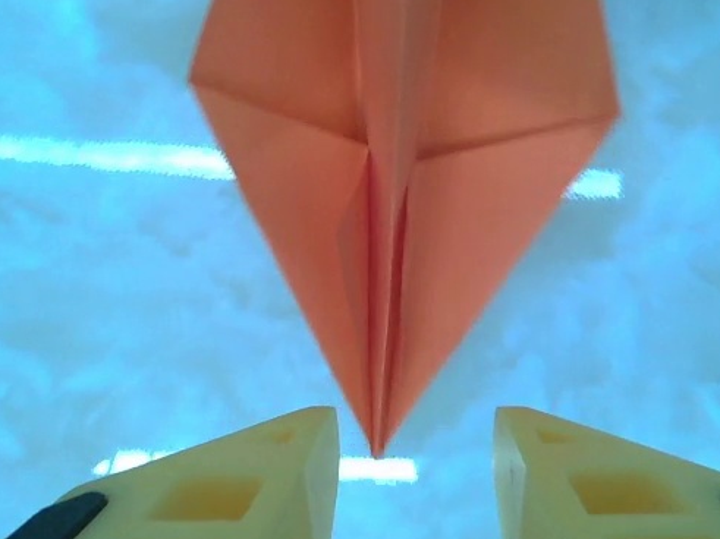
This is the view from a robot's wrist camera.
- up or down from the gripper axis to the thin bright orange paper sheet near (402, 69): up
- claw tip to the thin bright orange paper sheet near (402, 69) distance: 8.9 cm
